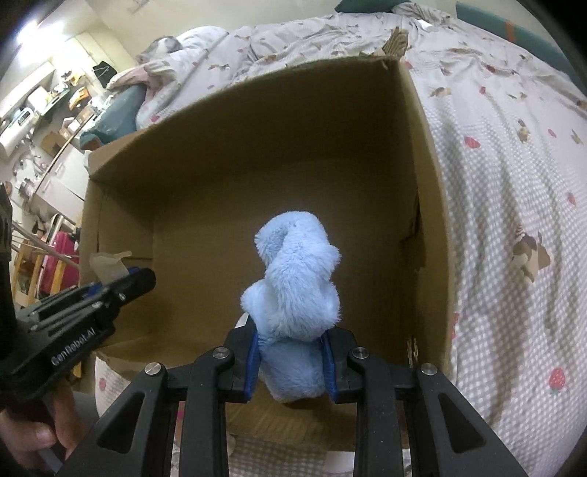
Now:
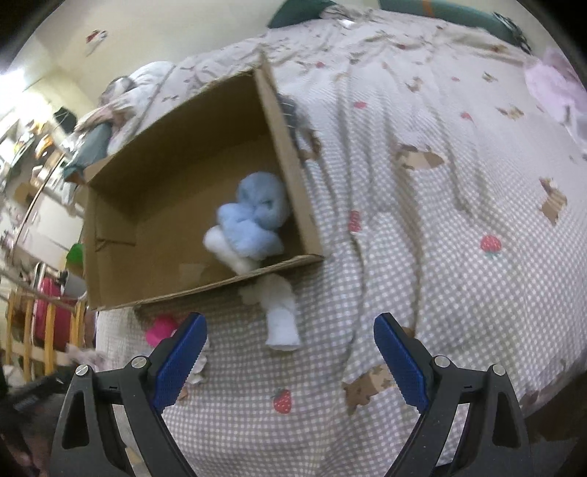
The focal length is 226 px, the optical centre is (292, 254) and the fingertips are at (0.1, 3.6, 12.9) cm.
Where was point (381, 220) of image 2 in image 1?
[477, 327]
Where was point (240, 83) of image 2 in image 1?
[363, 73]
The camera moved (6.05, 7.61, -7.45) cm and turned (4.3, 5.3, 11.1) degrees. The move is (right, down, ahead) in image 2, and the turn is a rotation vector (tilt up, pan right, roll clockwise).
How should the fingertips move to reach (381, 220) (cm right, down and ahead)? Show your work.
Match in image 1: (477, 327)
Lens distortion: too large to triangulate
Depth by eye: about 21.8 cm
Right of the camera: about 9.2 cm
Down from the camera: about -3.5 cm
Offset = (right, down, depth) - fingertips = (9.2, -3.5, 21.8) - (0.1, 3.6, 12.9) = (9.1, -7.1, 8.9) cm
If I closed now, would that point be between the fingertips? no
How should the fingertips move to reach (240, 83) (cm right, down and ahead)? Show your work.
Match in image 1: (363, 73)
Lens distortion: too large to triangulate
Depth by eye: about 16.9 cm
Right of the camera: about -5.0 cm
Down from the camera: about -16.6 cm
Offset = (right, down, depth) - fingertips = (-5.0, -16.6, 16.9) - (0.1, 3.6, 12.9) = (-5.1, -20.2, 4.0) cm
If I closed now, would that point be between the fingertips? no
